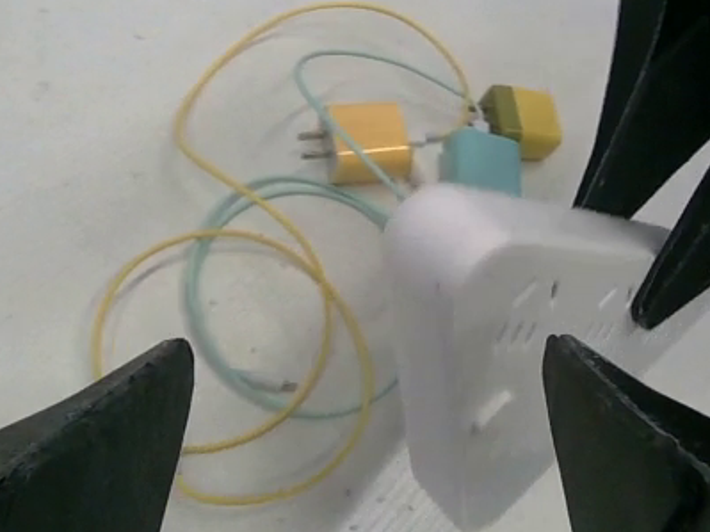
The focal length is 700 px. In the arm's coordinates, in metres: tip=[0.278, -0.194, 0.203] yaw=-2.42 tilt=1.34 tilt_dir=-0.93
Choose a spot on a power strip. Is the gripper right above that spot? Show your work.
Power strip: at (493, 271)
Where the gripper would land: (242, 475)
Gap right in the picture ≈ 0.029 m
Gap up in the picture ≈ 0.021 m
Picture right, in the arm's axes = (cos(yaw), sin(yaw)) = (cos(-2.42), sin(-2.42)) = (-0.751, -0.661)
Picture up, in the arm's axes = (-sin(yaw), cos(yaw)) = (0.661, -0.751)
Move = gap right · picture right + gap up · picture up = 0.029 · (-0.751, -0.661) + 0.021 · (0.661, -0.751) = (-0.008, -0.035) m
Target = tip + move = (0.278, -0.194) + (-0.008, -0.035) = (0.270, -0.229) m
Length of the move = √((-0.008)² + (-0.035)²) = 0.036 m
Lined up (within 0.02 m)? 0.036 ≥ 0.02, so no
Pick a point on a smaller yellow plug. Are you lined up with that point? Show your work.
Smaller yellow plug: at (522, 114)
Where the gripper would land: (242, 475)
Gap right in the picture ≈ 0.147 m
Gap up in the picture ≈ 0.222 m
Picture right, in the arm's axes = (cos(yaw), sin(yaw)) = (cos(-2.42), sin(-2.42)) = (-0.751, -0.661)
Picture up, in the arm's axes = (-sin(yaw), cos(yaw)) = (0.661, -0.751)
Move = gap right · picture right + gap up · picture up = 0.147 · (-0.751, -0.661) + 0.222 · (0.661, -0.751) = (0.036, -0.264) m
Target = tip + move = (0.278, -0.194) + (0.036, -0.264) = (0.314, -0.458) m
Length of the move = √(0.036² + (-0.264)²) = 0.266 m
Lined up (within 0.02 m)? 0.266 ≥ 0.02, so no
